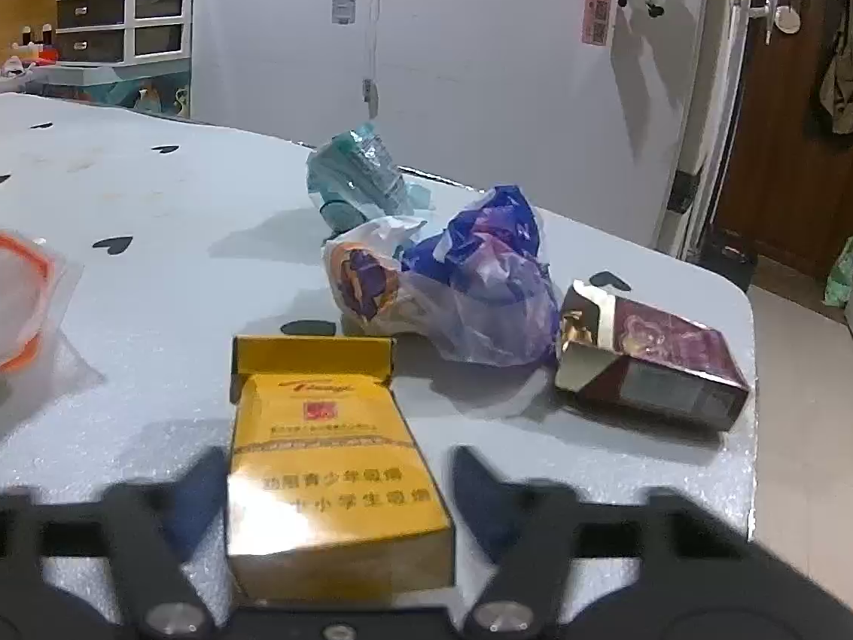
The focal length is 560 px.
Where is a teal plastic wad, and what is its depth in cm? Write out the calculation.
Pixel: (359, 177)
Opposite edges: (312, 199), (396, 166)
Size in pixels = √((396 - 312)² + (199 - 166)²) = 90 px
Real size ≈ 5.7 cm
Distance from the camera = focal length · real size / size in pixels = 560 · 5.7 / 90 = 35.5 cm
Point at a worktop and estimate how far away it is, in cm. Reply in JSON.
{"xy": [152, 369], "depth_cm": 23.5}
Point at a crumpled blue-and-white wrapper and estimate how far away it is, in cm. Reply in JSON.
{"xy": [453, 286], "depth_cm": 22.3}
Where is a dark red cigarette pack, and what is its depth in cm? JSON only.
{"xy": [656, 358], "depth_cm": 20.9}
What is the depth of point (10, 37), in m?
1.316
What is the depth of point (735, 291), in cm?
32.7
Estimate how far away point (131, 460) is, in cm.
19.0
